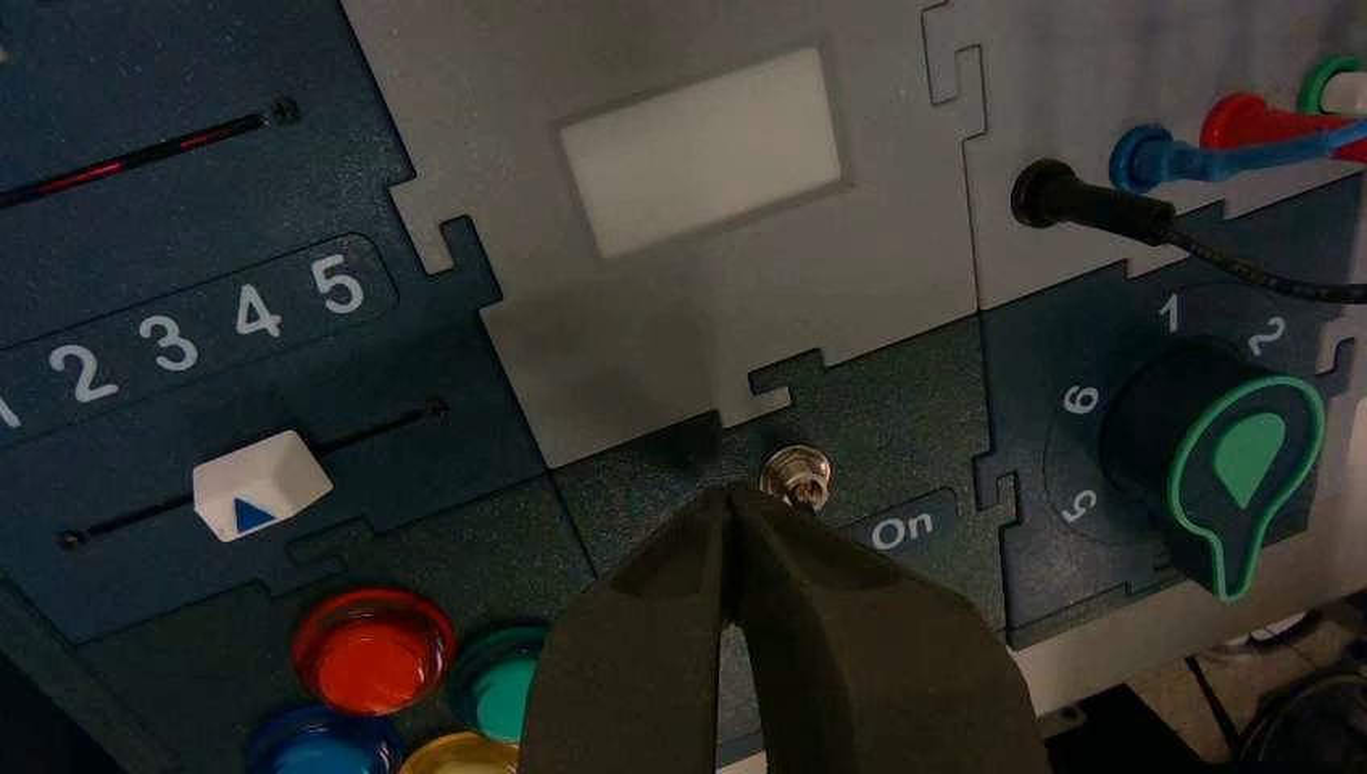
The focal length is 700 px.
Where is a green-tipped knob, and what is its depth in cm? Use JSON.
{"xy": [1238, 470], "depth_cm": 16.0}
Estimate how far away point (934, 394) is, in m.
0.16
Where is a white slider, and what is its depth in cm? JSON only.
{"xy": [257, 482], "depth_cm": 11.6}
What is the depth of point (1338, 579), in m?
0.37
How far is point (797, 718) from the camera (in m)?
0.10
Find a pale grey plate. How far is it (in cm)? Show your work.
Position in the image: (703, 147)
Edges: (411, 233), (968, 233)
Apparent span = 968 - 411 = 557 px
Real span ≈ 10.9 cm
Depth = focal length × real span / apparent span = 700 × 10.9 / 557 = 13.7 cm
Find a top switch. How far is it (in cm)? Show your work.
Position in the image: (797, 476)
Edges: (765, 464), (831, 485)
Apparent span = √((831 - 765)² + (485 - 464)²) = 69 px
Real span ≈ 1.6 cm
Depth = focal length × real span / apparent span = 700 × 1.6 / 69 = 16.2 cm
